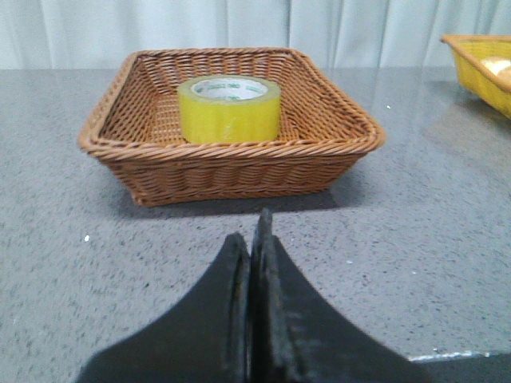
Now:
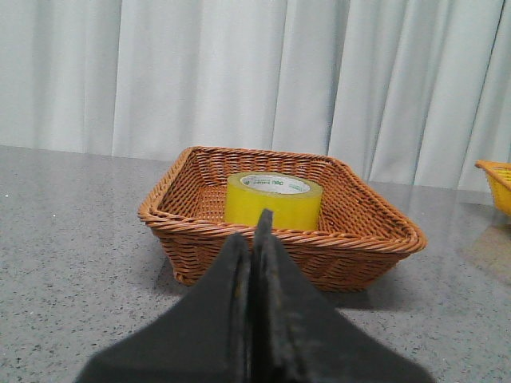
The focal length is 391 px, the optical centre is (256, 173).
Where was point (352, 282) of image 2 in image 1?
[314, 185]
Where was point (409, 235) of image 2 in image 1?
[368, 133]
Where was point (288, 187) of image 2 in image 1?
[245, 90]
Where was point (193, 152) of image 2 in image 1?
[139, 57]
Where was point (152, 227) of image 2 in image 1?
[96, 157]
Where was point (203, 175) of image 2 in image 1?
[154, 84]
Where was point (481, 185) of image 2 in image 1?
[446, 60]
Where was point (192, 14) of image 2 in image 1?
out of view
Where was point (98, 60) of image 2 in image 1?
out of view
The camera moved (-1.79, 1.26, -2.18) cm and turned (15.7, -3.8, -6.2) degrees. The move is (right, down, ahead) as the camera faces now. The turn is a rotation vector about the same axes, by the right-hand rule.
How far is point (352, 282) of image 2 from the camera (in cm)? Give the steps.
In image 1: (314, 185)
Lens distortion: small
With the camera's turn undone = (314, 185) rotated by (-15.7, 3.8, 6.2) degrees = (337, 305)
Parallax in y = 305 - 282 = 23 px
Pixels from centre = 305 - 173 = 132 px
Depth = (focal length * move down - pixels from centre * move ahead) / parallax = (391 * 1.26 - 132 * (-2.18)) / 23 = (492.66 - (-287.76)) / 23 = 780.42 / 23 = 33.9 cm
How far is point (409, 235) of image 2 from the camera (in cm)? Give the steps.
In image 1: (368, 133)
Lens distortion: small
With the camera's turn undone = (368, 133) rotated by (-15.7, 3.8, 6.2) degrees = (396, 255)
Parallax in y = 255 - 235 = 20 px
Pixels from centre = 255 - 173 = 82 px
Depth = (focal length * move down - pixels from centre * move ahead) / parallax = (391 * 1.26 - 82 * (-2.18)) / 20 = (492.66 - (-178.76)) / 20 = 671.42 / 20 = 33.6 cm
